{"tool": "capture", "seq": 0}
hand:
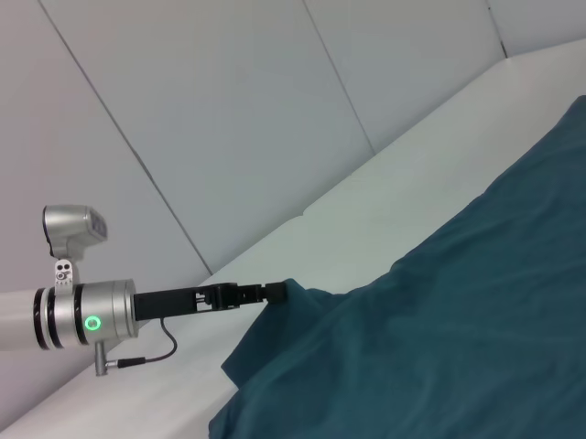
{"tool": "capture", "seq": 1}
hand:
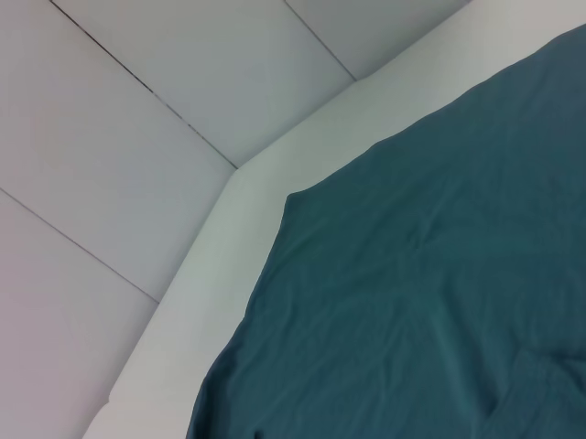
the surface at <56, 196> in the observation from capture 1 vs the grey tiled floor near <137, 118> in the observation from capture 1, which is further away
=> Of the surface at <56, 196> in the observation from capture 1 and the grey tiled floor near <137, 118> in the observation from capture 1, the one sitting further away is the grey tiled floor near <137, 118> in the observation from capture 1.
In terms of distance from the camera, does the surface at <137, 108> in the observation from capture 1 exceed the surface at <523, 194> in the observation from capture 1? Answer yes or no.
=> yes
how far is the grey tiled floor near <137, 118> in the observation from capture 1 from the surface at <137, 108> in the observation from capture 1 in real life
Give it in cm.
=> As the crow flies, the surface at <137, 108> in the observation from capture 1 to the grey tiled floor near <137, 118> in the observation from capture 1 is 2.3 cm.
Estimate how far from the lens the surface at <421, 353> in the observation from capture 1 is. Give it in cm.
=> The distance from the camera to the surface at <421, 353> in the observation from capture 1 is 42.4 cm.
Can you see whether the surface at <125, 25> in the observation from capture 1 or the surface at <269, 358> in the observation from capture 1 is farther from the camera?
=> Out of the surface at <125, 25> in the observation from capture 1 and the surface at <269, 358> in the observation from capture 1, the one further from the camera is the surface at <125, 25> in the observation from capture 1.
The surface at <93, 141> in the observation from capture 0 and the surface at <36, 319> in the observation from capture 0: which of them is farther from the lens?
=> Between the surface at <93, 141> in the observation from capture 0 and the surface at <36, 319> in the observation from capture 0, the greater distance from the camera belongs to the surface at <93, 141> in the observation from capture 0.
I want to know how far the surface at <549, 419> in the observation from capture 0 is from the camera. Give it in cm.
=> The surface at <549, 419> in the observation from capture 0 is at a depth of 34.7 cm.
